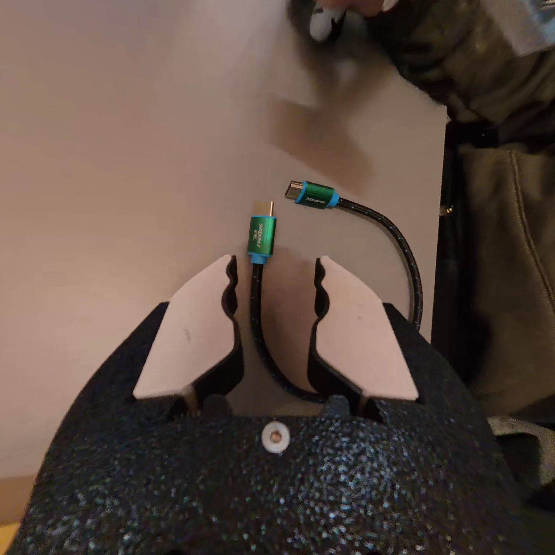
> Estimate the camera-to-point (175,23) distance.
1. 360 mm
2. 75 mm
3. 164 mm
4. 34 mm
3.
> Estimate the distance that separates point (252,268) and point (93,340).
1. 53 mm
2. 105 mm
2.
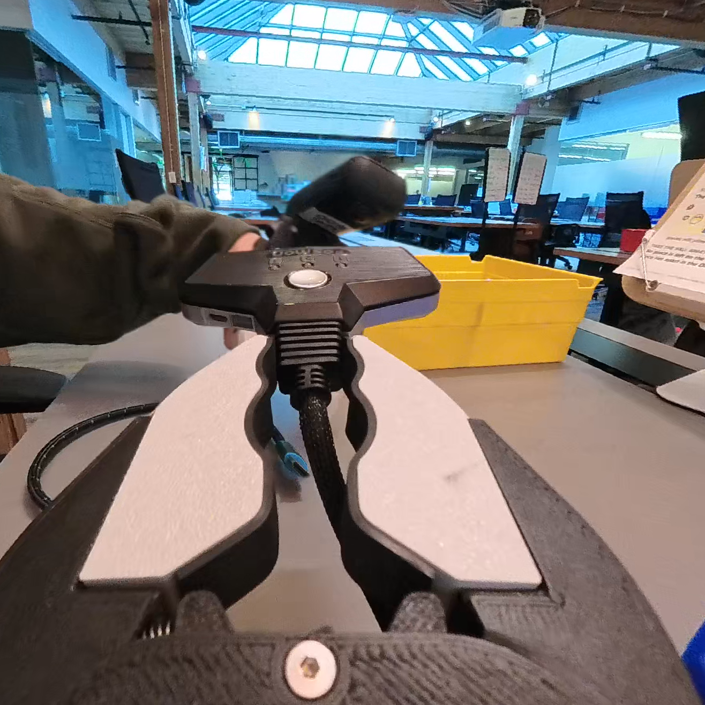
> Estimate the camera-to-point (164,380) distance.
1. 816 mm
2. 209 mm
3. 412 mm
3.
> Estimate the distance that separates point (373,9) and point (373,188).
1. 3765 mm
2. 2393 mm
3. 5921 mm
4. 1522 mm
3.
